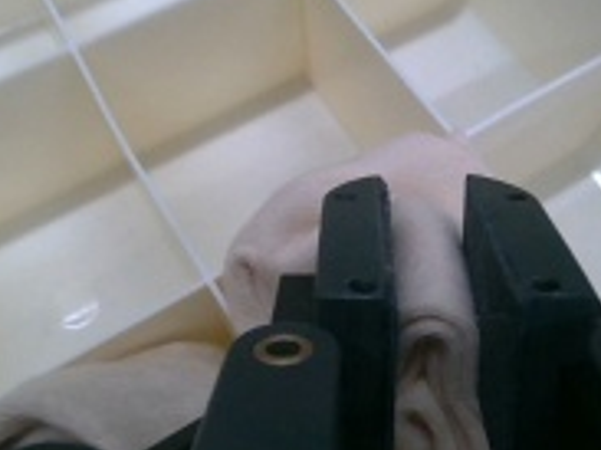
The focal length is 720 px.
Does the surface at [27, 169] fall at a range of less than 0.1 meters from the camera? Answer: No
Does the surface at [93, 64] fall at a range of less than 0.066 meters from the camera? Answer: No
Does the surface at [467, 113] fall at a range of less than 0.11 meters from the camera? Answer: No
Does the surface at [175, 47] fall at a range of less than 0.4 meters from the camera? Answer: Yes
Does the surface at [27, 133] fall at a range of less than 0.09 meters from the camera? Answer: No
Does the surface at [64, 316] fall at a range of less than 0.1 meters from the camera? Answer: No
